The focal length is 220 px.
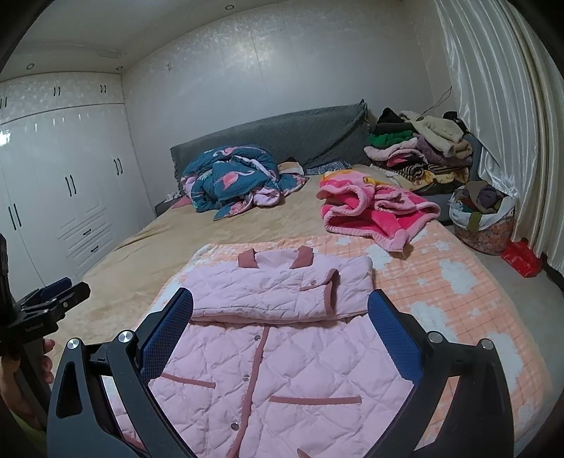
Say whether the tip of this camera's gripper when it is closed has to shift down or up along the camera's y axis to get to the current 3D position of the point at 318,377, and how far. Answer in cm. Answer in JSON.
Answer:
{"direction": "down", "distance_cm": 20.4}

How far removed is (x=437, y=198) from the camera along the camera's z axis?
1365mm

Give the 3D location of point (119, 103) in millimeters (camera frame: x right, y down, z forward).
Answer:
(-2264, -1795, 1988)

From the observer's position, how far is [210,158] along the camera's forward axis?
1633mm

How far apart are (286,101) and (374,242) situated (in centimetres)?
194.2

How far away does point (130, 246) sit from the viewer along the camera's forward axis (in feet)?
4.04

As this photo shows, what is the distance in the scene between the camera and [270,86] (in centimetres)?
195.2

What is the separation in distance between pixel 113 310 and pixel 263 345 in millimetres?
643

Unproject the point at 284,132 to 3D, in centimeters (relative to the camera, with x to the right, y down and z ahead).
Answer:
(3.4, -98.3, 198.7)

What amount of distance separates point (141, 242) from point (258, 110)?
1.76m

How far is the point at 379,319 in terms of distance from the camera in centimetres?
9.7

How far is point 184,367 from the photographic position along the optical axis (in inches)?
13.60

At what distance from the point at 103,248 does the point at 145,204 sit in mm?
971

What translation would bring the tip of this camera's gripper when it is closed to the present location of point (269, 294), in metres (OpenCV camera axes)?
(-0.025, 0.103, 0.337)

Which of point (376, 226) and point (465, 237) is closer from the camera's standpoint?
point (376, 226)

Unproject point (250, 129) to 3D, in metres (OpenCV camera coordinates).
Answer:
(-0.312, -1.052, 2.043)

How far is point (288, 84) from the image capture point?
1.92 meters

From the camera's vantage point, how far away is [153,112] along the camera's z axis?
7.063 ft

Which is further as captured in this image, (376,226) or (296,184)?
(296,184)

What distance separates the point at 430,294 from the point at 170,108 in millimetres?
2969

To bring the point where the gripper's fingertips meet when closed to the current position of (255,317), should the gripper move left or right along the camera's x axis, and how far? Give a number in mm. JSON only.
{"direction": "left", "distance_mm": 55}

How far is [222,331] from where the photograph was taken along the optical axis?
43.7cm

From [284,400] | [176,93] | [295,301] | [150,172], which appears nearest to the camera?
[284,400]

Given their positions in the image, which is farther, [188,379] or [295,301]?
[295,301]

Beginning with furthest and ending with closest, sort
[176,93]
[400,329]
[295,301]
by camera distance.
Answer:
[176,93], [295,301], [400,329]

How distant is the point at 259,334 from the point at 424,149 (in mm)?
1703

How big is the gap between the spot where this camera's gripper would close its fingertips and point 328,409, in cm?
26.0
